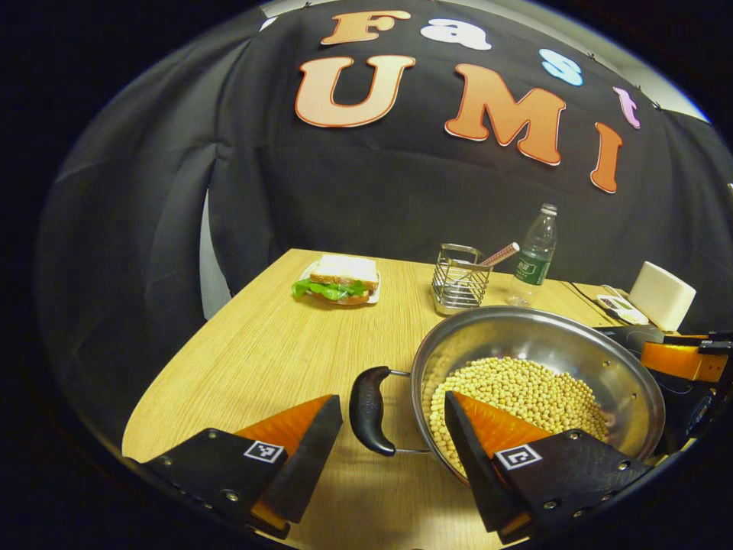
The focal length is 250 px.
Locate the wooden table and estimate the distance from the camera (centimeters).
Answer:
[267,351], 25.6 centimeters

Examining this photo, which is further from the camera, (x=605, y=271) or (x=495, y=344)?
(x=605, y=271)

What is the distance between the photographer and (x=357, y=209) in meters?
0.639

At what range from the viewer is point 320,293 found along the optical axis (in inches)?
14.02

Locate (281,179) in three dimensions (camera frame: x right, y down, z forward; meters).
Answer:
(-0.246, -0.304, 0.612)

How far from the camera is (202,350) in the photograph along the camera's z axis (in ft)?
0.765

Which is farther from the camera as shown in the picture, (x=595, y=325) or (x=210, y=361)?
(x=595, y=325)

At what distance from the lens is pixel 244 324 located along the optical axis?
0.297m

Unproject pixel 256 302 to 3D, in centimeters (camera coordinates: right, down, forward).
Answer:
(-17.3, 4.6, 35.2)

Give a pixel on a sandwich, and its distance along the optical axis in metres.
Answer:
(336, 279), 0.360 metres

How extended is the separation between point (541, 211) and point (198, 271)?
81.2 cm

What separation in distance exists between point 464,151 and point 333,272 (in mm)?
498

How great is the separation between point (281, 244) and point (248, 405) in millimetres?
605

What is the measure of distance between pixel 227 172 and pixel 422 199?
557mm

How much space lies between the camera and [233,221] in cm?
61.0

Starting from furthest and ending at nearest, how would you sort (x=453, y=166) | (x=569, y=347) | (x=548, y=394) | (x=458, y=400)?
(x=453, y=166), (x=569, y=347), (x=548, y=394), (x=458, y=400)

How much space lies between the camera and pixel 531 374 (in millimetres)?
216

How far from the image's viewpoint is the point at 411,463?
0.454 ft

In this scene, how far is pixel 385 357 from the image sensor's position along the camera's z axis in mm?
268
